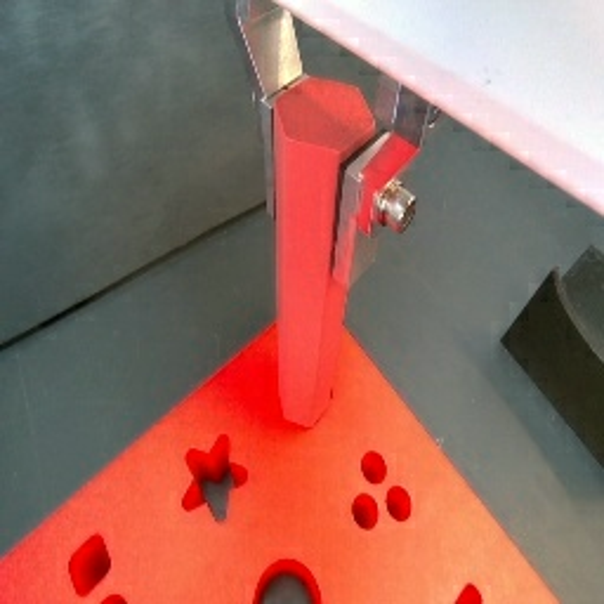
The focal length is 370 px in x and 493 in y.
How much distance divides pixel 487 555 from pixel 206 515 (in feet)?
0.513

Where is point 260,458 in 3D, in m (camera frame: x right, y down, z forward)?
(-0.020, 0.069, 0.220)

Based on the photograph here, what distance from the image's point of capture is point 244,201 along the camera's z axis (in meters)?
0.368

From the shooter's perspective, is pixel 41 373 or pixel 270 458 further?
pixel 41 373

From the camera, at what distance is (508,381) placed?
0.307 meters

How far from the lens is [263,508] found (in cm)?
20.8

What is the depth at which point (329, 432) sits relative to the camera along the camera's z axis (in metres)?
0.229

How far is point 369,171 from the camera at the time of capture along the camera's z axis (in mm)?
109

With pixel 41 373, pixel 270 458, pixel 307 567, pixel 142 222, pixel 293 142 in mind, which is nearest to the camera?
pixel 293 142

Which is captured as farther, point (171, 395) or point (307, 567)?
point (171, 395)

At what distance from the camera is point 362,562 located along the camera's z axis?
0.198 m

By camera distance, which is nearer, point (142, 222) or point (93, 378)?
point (93, 378)

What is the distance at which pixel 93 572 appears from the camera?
20.4 centimetres

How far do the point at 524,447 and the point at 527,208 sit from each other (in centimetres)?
21.3

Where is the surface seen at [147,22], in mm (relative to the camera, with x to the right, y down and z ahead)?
(-124, -179, 309)

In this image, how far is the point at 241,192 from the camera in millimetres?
365

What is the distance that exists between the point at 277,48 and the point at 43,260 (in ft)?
0.888

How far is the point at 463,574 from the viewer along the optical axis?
0.649 ft

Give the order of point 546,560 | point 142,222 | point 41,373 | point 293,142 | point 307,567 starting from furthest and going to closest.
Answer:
point 142,222 → point 41,373 → point 546,560 → point 307,567 → point 293,142

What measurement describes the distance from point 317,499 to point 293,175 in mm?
148

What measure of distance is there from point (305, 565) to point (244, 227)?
0.242 m

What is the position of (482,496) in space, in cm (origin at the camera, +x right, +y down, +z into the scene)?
(13.6, 10.4, 26.5)

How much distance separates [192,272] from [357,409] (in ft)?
0.606
